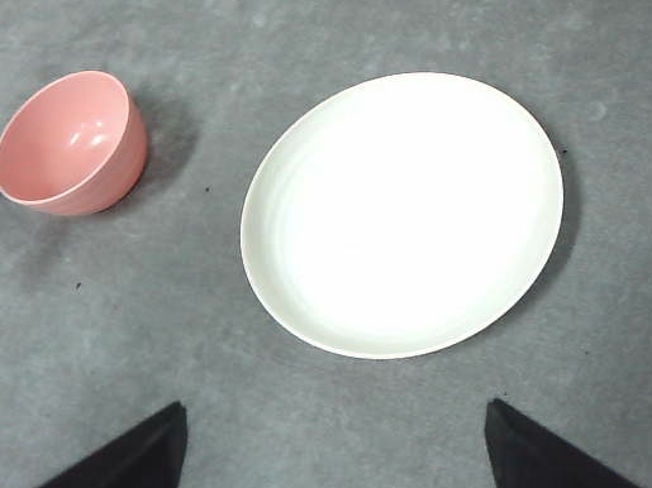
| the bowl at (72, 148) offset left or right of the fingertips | Left by 8.6 inches. |
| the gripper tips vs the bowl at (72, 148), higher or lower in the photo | Lower. |
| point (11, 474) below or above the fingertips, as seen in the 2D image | Below. |
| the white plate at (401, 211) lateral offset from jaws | Right by 1.7 inches. |
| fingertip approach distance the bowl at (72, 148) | 15.2 inches. |
